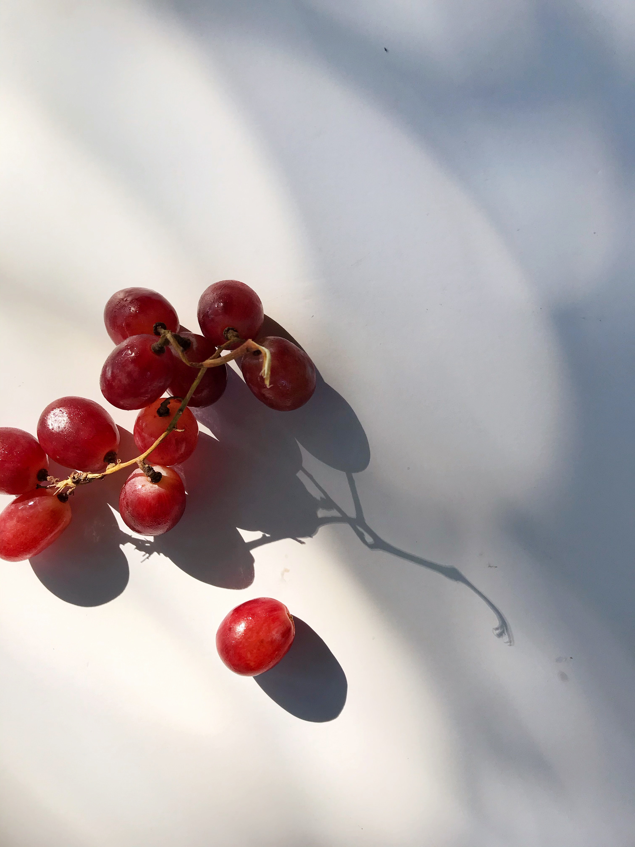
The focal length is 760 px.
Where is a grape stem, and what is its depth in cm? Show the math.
Position in the image: (202, 370)
Endpoints: (57, 494), (250, 338)
Span in the image = √((250 - 57)² + (494 - 338)²) = 248 px
Actual span ≈ 6.4 cm
Distance from the camera = focal length · actual span / span in the image = 760 · 6.4 / 248 = 19.6 cm
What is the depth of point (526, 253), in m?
0.23
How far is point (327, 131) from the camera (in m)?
0.23
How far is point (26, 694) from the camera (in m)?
0.23
